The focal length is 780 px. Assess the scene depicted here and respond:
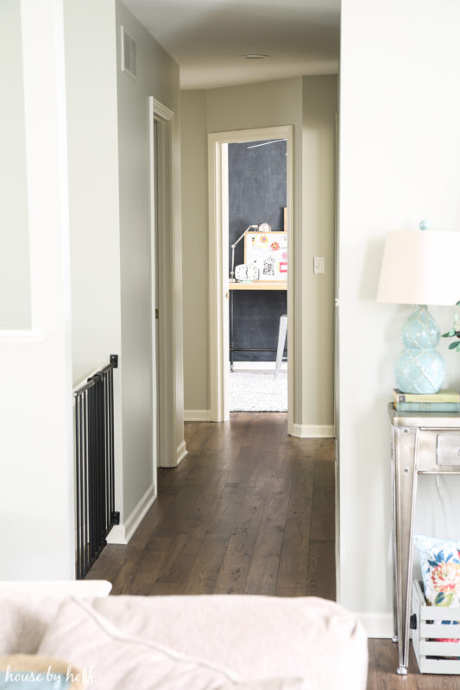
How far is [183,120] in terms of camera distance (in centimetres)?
611

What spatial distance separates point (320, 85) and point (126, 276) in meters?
2.67

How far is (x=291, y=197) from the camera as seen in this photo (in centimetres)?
575

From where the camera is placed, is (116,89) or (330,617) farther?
(116,89)

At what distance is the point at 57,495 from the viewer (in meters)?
2.73

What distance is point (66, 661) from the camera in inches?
39.6

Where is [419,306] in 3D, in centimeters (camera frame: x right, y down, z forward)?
(64, -13, 260)

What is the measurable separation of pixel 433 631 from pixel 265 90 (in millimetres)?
4358

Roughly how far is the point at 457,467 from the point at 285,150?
6695 millimetres

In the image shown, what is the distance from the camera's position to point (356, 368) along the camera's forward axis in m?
2.77

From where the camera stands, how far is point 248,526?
3.92 metres

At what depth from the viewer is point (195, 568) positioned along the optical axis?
11.1 feet

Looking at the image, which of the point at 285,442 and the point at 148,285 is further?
the point at 285,442

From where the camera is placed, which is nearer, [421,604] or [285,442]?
[421,604]

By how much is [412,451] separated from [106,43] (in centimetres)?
232

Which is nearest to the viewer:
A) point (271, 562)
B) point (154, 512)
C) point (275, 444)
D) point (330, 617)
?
point (330, 617)

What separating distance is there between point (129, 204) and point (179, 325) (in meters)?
1.40

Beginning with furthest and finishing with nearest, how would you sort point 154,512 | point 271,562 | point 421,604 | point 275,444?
1. point 275,444
2. point 154,512
3. point 271,562
4. point 421,604

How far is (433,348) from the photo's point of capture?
2.59 m

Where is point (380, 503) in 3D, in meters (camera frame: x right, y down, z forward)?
(0.54, 0.57, 2.79)

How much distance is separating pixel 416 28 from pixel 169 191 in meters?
2.43

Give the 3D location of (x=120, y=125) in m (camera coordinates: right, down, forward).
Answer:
(-0.51, -1.02, 3.60)

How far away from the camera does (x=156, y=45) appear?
442cm
